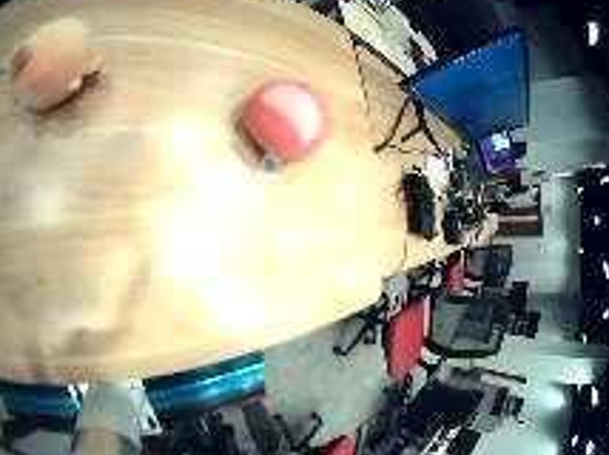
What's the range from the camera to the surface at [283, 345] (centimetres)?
115.5 centimeters
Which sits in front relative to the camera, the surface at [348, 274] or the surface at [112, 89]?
the surface at [112, 89]
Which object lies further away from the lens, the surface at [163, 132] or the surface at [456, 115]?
the surface at [456, 115]
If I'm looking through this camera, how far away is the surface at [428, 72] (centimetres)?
40.5 centimeters
